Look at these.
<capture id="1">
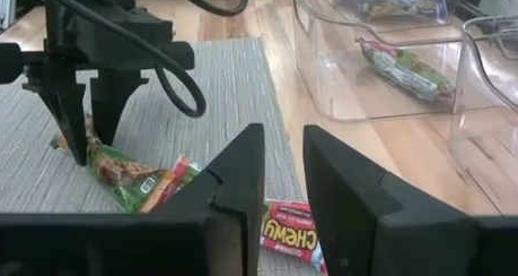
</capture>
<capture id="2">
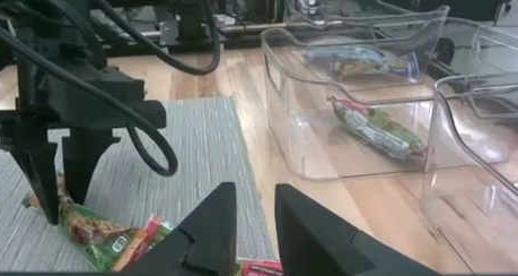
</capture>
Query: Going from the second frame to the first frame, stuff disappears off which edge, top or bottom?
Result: Top.
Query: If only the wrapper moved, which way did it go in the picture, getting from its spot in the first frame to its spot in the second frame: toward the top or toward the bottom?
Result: Toward the bottom.
